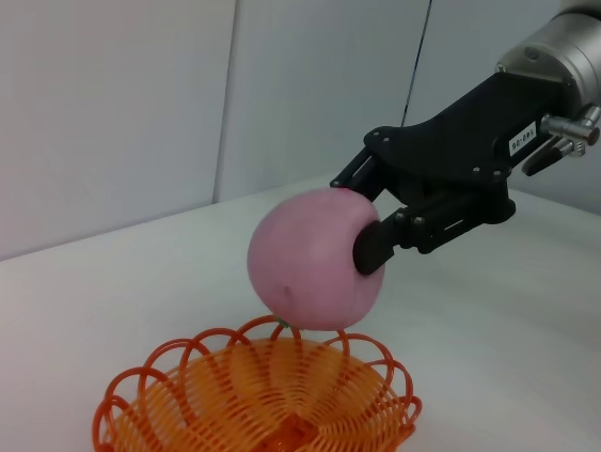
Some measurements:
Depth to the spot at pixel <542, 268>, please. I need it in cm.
62.7 centimeters
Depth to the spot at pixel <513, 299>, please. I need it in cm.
55.0 centimeters
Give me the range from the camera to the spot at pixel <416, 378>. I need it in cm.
41.6 centimeters
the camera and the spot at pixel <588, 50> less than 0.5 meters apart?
yes
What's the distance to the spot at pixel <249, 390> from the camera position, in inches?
13.9 inches
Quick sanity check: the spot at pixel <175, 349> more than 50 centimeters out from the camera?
no
